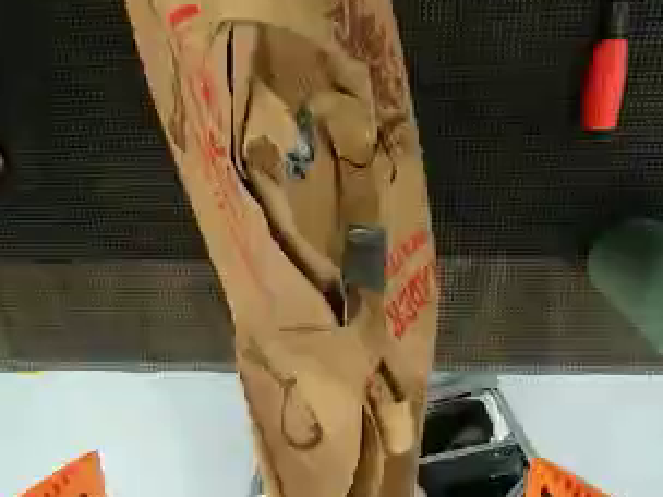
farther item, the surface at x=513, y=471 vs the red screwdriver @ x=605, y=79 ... the surface at x=513, y=471
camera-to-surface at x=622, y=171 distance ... 45.9 cm
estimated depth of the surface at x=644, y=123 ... 45.1 cm
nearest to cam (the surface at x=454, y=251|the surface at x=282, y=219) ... the surface at x=282, y=219
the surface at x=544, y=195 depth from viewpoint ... 46.6 cm
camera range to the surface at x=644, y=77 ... 44.3 cm
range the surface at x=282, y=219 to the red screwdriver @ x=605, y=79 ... 35.9 cm
